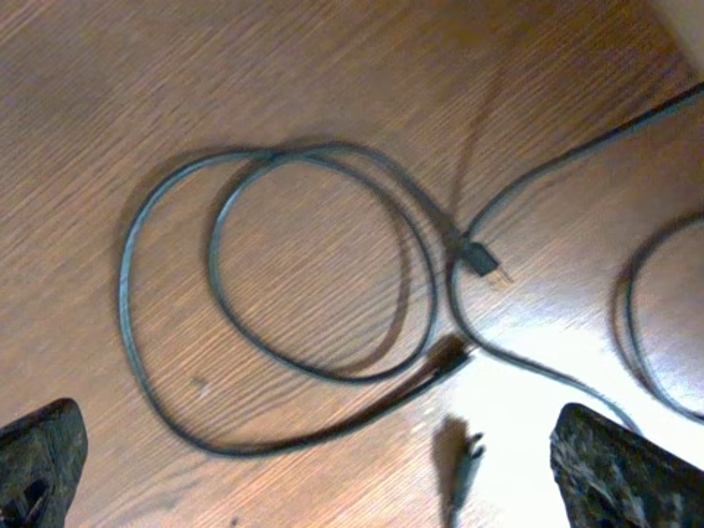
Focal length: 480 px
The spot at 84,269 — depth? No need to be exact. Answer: 28 cm
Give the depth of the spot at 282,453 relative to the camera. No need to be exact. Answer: 30 cm
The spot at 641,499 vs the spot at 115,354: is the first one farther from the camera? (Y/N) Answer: N
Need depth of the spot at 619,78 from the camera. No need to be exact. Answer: 31 cm
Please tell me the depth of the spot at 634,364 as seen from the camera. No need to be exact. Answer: 33 cm
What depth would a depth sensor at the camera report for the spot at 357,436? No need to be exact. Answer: 31 cm
